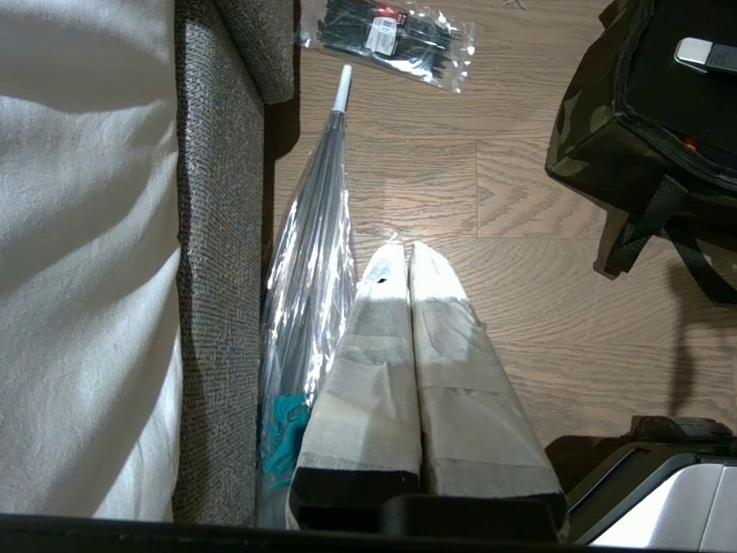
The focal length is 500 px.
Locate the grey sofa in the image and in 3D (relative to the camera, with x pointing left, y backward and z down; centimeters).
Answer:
(216, 253), at (11.4, -37.0, -1.7)

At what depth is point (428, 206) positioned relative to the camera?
65.2 cm

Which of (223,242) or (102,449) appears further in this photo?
(223,242)

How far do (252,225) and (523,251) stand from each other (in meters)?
0.35

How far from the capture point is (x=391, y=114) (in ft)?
2.20

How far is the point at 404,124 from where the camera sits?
2.196ft

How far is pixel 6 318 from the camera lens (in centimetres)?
16.5

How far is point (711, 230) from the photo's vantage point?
2.061 feet

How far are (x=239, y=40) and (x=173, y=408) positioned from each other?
305 millimetres

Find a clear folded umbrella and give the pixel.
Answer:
[312,253]

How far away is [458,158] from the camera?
663 millimetres

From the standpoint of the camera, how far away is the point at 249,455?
1.549ft

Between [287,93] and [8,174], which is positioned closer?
[8,174]

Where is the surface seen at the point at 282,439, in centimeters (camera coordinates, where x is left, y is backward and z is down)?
(9.3, -53.3, 17.5)

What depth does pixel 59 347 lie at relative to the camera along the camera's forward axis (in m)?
0.19

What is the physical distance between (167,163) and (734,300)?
2.113ft

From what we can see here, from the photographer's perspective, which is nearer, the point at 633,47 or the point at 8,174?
the point at 8,174

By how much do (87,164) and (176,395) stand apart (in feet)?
0.45

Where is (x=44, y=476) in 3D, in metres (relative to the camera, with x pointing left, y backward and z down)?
(0.119, -0.179, 0.073)
